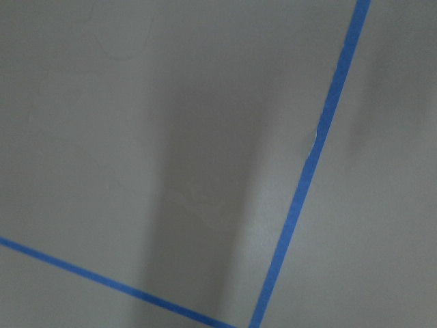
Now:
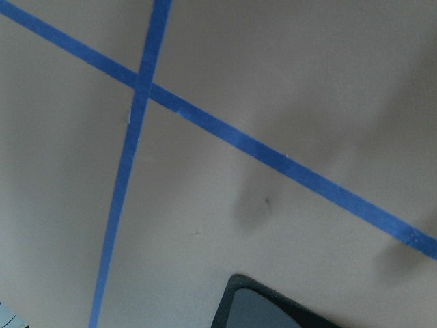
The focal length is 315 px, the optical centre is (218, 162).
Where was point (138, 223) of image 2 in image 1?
out of view
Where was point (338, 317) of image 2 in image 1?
out of view
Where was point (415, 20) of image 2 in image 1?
[390, 277]
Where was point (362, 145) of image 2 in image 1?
out of view
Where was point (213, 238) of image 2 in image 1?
out of view
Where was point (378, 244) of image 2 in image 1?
out of view
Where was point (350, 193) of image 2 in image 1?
out of view
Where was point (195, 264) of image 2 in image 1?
out of view
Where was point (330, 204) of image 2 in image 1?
out of view
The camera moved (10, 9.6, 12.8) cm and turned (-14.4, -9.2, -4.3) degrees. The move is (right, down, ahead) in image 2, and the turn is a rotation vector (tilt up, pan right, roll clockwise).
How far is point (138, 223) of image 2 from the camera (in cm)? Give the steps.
Match in image 1: out of view, so can't triangulate
Depth ≈ 24.0 cm
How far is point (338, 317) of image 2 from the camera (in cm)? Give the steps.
Match in image 1: out of view, so can't triangulate
Depth ≈ 19.4 cm
